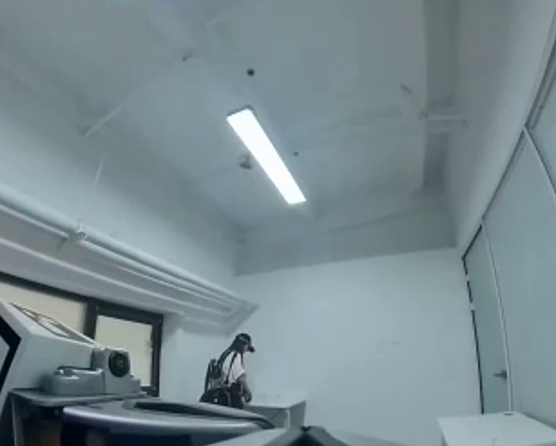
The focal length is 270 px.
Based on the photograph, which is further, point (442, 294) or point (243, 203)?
point (243, 203)

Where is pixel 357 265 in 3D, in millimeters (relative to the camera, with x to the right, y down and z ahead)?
(1002, 514, 3316)

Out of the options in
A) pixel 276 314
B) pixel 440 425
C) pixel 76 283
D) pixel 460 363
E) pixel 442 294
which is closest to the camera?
pixel 440 425

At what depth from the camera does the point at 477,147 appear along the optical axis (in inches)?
78.19

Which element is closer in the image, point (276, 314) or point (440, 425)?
point (440, 425)

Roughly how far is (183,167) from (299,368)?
108.51 inches

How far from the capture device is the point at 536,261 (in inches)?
47.36

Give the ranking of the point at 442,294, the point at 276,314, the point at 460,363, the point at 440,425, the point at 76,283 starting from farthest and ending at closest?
the point at 276,314
the point at 442,294
the point at 460,363
the point at 76,283
the point at 440,425

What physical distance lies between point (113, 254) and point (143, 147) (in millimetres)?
1387

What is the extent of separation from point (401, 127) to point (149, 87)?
7.606 ft

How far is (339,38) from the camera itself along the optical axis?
2012mm

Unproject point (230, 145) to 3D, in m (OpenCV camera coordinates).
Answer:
(-0.491, -0.811, 2.922)

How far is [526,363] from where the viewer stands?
121.5 cm

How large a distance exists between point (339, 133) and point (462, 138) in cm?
119.8

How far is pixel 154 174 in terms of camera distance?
9.670 feet

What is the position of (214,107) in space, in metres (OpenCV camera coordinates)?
(-0.582, -1.068, 2.533)

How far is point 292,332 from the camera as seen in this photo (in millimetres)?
3253

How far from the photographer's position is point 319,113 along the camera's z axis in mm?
2603

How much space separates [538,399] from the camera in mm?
984

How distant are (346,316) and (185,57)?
9.945 feet

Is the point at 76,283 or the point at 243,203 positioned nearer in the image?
the point at 76,283

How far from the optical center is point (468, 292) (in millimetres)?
2605

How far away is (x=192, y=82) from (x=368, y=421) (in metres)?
3.805
